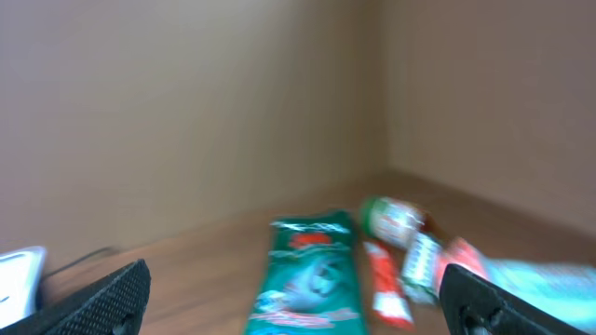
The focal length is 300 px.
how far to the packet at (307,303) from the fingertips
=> 29.9 centimeters
